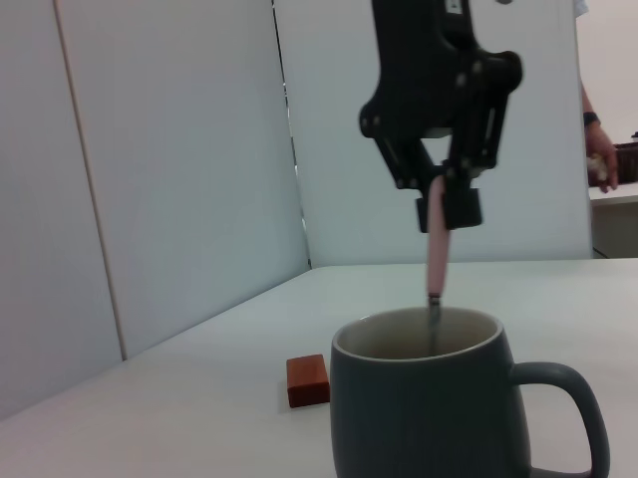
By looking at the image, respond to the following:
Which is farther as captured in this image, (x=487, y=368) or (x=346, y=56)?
(x=346, y=56)

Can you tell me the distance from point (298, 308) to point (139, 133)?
0.267 metres

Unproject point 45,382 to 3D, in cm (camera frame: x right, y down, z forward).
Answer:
(-23.7, 12.6, 54.5)

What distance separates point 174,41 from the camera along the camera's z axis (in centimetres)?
70.7

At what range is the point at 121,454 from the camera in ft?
1.339

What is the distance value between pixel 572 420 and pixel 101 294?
1.432 feet

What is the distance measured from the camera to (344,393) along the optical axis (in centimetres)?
27.5

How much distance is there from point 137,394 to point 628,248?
4.269 feet

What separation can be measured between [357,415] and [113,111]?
1.535ft

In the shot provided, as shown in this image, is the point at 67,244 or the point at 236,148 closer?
the point at 67,244

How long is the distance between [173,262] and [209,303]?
7.9cm

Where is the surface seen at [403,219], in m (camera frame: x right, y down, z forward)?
(0.130, -0.032, 0.867)

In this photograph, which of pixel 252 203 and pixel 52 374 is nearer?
pixel 52 374

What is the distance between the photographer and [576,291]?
621mm

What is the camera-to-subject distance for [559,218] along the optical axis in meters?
0.763

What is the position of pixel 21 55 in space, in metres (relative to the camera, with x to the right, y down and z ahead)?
(-0.255, -0.164, 0.537)

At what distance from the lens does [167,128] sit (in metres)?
0.690

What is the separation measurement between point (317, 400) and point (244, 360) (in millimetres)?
138

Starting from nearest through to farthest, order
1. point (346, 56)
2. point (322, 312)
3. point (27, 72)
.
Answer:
point (27, 72)
point (322, 312)
point (346, 56)

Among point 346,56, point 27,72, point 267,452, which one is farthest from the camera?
point 346,56

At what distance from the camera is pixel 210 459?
1.253 ft

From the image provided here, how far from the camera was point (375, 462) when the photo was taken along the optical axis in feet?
0.862

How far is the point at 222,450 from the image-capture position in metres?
0.390
